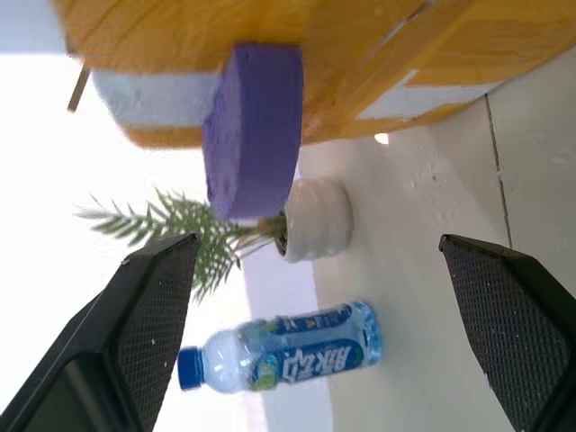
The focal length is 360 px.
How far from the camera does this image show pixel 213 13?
0.07 metres

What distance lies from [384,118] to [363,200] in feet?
0.64

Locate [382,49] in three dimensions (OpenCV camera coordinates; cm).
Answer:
(2.8, -5.0, 10.3)

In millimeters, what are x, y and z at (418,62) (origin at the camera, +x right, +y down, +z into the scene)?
(45, -54, 122)

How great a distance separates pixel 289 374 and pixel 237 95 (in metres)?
0.29

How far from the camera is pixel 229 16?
0.248 ft

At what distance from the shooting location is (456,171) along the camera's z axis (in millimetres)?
230

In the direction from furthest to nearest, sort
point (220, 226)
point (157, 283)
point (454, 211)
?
point (220, 226)
point (454, 211)
point (157, 283)

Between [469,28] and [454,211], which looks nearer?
[469,28]

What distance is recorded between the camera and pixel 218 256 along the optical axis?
36.9 centimetres

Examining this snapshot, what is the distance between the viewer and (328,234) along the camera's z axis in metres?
0.39

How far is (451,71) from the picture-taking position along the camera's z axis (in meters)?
0.14

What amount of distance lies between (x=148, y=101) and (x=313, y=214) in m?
0.28

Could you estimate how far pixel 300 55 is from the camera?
0.300ft

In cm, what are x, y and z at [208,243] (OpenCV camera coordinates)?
(-8.0, 2.6, 36.8)

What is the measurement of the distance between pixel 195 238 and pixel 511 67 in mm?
147

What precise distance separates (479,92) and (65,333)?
0.625 ft

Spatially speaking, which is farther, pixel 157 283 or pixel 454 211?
pixel 454 211

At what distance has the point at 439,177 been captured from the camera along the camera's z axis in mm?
246

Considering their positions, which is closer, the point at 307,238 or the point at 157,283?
the point at 157,283

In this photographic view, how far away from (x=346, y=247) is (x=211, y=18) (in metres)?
0.37

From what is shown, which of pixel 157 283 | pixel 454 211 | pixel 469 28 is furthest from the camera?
pixel 454 211

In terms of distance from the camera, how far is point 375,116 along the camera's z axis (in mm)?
177
